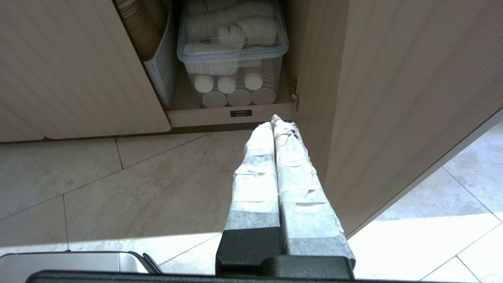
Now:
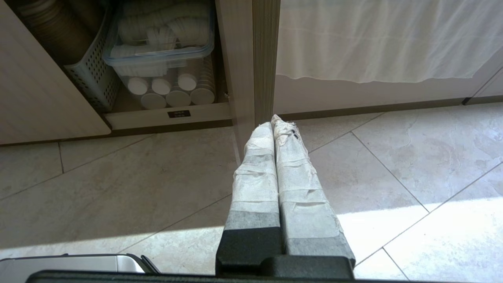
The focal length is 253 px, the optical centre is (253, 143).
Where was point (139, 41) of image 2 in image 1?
[203, 39]
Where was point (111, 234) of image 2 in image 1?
[177, 231]
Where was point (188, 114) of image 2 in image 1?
[250, 113]
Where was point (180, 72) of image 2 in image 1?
[246, 71]
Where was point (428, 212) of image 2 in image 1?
[500, 221]
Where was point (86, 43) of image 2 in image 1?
[156, 40]
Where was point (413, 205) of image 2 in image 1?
[484, 213]
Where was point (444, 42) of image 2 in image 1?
out of view
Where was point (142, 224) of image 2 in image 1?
[207, 223]
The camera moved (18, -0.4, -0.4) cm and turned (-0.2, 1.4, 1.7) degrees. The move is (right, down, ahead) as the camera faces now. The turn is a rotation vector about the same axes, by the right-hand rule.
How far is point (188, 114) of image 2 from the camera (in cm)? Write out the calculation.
Match in image 1: (250, 113)
Lens distortion: small
Corrected for the turn = (250, 113) rotated by (0.2, -1.4, -1.7) degrees = (243, 112)
Shift in x = 243 − 188 = 55 px
Pixels from centre = 243 − 253 = -10 px
Depth = (focal length × move right − pixels from centre × move ahead) / shift = (253 × 18 − (-10) × (-0.4)) / 55 = (4554 − 4) / 55 = 4550 / 55 = 82.7 cm
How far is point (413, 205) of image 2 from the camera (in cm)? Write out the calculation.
Match in image 1: (484, 213)
Lens distortion: small
Corrected for the turn = (484, 213) rotated by (0.2, -1.4, -1.7) degrees = (475, 204)
Shift in x = 475 − 413 = 62 px
Pixels from centre = 475 − 253 = 222 px
Depth = (focal length × move right − pixels from centre × move ahead) / shift = (253 × 18 − 222 × (-0.4)) / 62 = (4554 − (-88.8)) / 62 = 4642.8 / 62 = 74.9 cm
